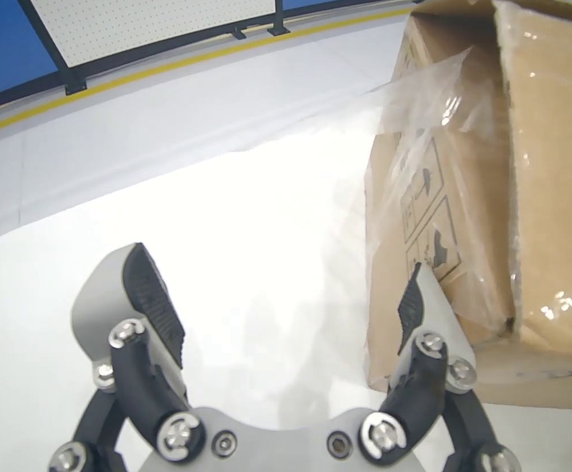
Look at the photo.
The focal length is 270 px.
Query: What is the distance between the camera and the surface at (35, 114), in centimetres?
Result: In camera coordinates, the surface at (35, 114) has a depth of 157.0 cm.
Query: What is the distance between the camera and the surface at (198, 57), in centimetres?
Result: In camera coordinates, the surface at (198, 57) has a depth of 188.3 cm.
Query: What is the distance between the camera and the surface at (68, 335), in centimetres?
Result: In camera coordinates, the surface at (68, 335) has a depth of 23.2 cm.
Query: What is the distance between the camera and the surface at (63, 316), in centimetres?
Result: In camera coordinates, the surface at (63, 316) has a depth of 24.2 cm.
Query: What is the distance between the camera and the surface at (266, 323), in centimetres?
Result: In camera coordinates, the surface at (266, 323) has a depth of 23.7 cm.
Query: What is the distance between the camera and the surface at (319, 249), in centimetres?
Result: In camera coordinates, the surface at (319, 249) has a depth of 27.5 cm.
